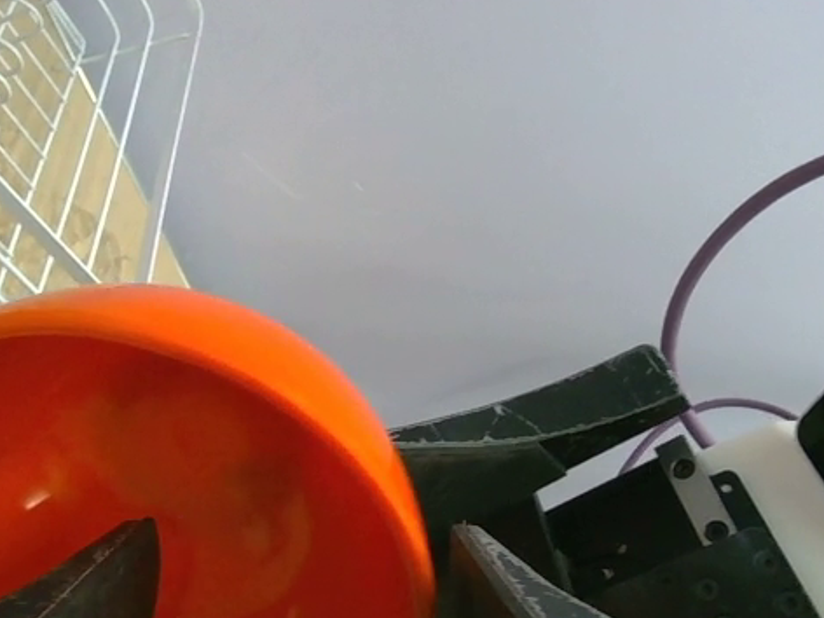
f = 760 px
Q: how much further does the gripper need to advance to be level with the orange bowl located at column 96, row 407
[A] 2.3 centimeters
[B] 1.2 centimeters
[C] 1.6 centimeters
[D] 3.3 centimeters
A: D
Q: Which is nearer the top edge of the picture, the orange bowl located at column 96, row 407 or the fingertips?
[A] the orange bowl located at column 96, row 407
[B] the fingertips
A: A
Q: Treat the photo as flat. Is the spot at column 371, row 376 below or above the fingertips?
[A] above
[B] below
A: A
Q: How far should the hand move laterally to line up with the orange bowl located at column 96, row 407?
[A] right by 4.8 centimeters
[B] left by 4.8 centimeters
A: B
